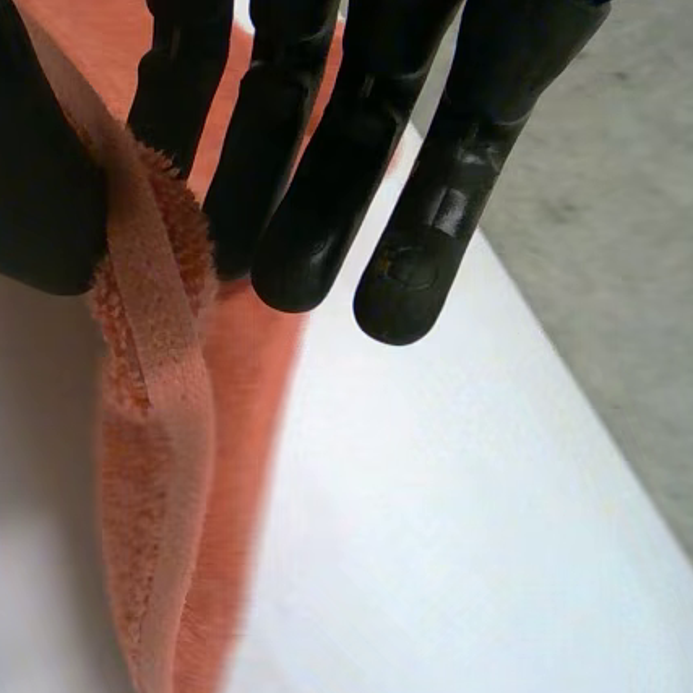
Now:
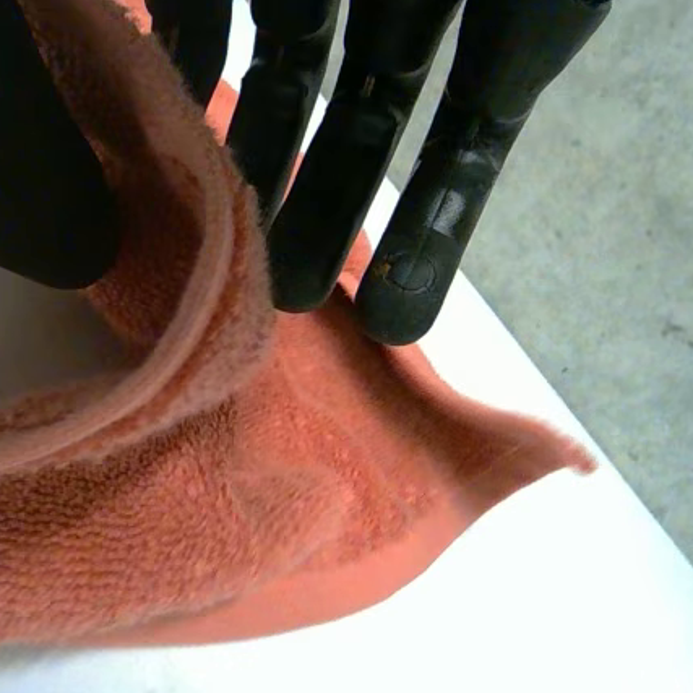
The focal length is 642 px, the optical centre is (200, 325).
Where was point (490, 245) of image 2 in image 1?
[557, 280]
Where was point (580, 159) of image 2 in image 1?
[656, 208]
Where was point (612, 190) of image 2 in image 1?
[685, 241]
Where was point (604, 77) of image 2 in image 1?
[692, 130]
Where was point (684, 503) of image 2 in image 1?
out of view
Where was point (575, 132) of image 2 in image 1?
[655, 181]
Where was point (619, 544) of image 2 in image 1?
[644, 578]
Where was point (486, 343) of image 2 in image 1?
[540, 374]
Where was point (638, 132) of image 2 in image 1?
out of view
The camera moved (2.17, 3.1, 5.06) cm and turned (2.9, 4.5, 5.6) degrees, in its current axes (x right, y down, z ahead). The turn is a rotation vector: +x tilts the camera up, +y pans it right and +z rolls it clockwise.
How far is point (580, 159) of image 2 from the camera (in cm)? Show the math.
In image 1: (656, 208)
Lens distortion: too large to triangulate
Depth ≈ 54.7 cm
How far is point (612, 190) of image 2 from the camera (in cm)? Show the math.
In image 1: (685, 241)
Lens distortion: too large to triangulate
Depth ≈ 54.0 cm
